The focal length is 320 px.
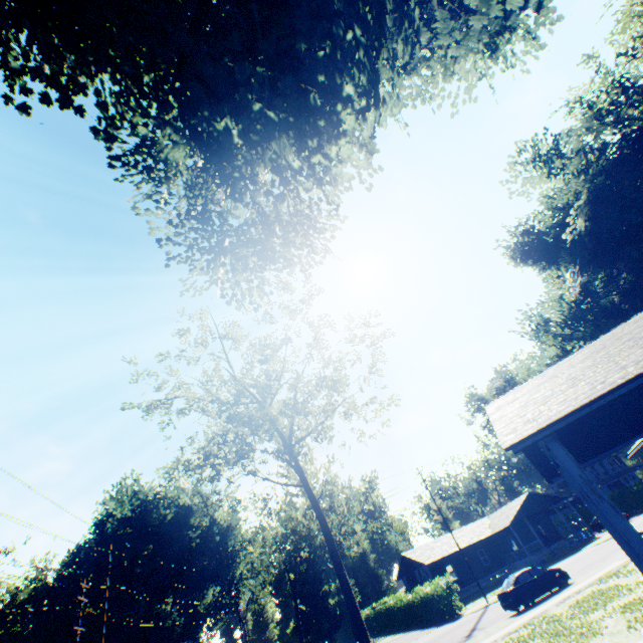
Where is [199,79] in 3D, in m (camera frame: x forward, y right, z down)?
(12.98, -4.93, -9.75)

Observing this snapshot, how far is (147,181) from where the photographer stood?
18125mm

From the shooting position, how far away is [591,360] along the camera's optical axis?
763cm

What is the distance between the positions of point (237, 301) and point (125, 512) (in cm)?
6068

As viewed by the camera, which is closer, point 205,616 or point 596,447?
point 596,447

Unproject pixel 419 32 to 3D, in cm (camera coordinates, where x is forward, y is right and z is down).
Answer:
(1198, 365, -1077)

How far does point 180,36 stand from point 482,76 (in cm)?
1777

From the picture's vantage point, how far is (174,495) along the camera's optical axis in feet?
186

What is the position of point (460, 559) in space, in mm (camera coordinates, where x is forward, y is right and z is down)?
(40406, 17488, 29863)

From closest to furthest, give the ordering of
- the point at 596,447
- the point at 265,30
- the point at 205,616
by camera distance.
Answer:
1. the point at 596,447
2. the point at 265,30
3. the point at 205,616

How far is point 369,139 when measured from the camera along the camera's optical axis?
50.3 ft

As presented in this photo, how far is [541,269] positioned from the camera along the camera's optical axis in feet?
81.0

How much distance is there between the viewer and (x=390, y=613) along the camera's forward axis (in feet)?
141

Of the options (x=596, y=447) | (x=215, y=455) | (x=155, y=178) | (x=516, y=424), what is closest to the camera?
(x=516, y=424)

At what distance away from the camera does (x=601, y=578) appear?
18578 mm

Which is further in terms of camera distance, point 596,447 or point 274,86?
point 274,86

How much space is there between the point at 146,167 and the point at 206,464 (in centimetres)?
1869

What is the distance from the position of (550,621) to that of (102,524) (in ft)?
207

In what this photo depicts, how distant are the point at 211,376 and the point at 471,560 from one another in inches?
1693

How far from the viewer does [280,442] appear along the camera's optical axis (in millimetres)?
22703

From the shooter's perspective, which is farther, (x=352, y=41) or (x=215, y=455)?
(x=215, y=455)

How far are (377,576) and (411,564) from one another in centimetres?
3121

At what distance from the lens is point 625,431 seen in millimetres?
10047
